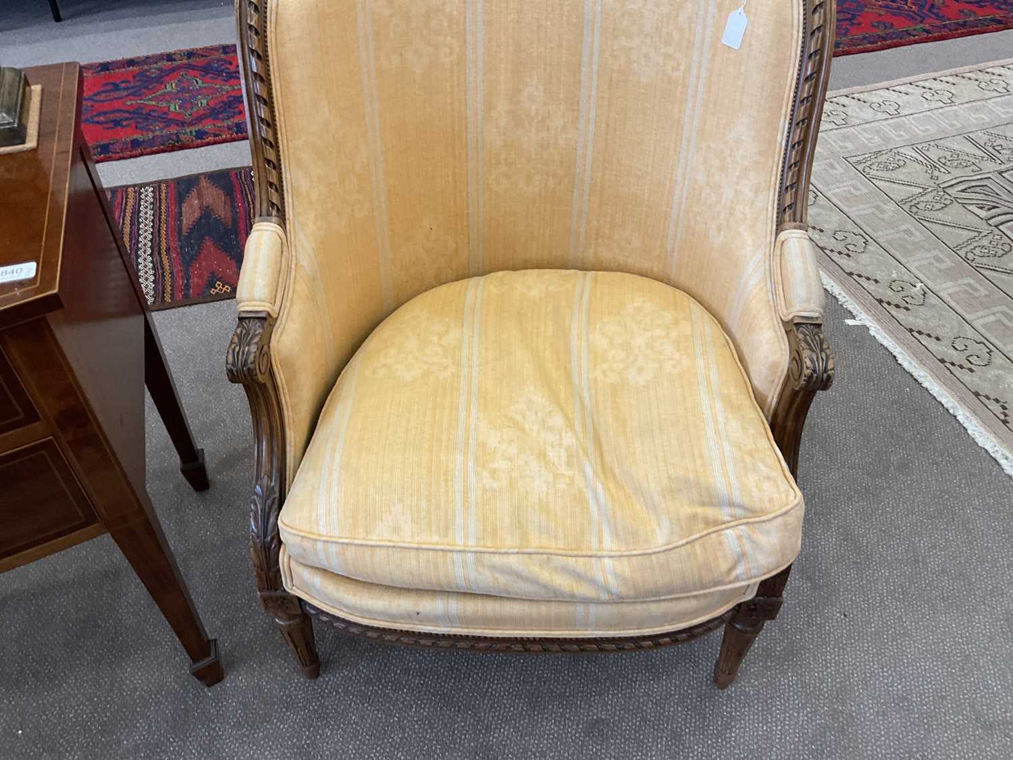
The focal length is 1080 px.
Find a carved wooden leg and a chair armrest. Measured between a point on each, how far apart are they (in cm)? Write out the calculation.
Carved wooden leg: pixel (747, 627), depth ≈ 126.0 cm
Chair armrest: pixel (265, 449), depth ≈ 118.7 cm
Difference in the image plane ≈ 58.8 cm
Depth difference = 126.0 − 118.7 = 7.3 cm
Total distance = √(difference in the image plane² + depth difference²) = √(58.8² + 7.3²) = 59.3 cm
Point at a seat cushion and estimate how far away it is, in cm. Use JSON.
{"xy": [546, 448], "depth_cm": 120.7}
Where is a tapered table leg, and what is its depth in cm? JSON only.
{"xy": [167, 586], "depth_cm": 127.0}
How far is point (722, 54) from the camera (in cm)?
125.8
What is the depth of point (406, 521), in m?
1.143
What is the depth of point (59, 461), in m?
1.100
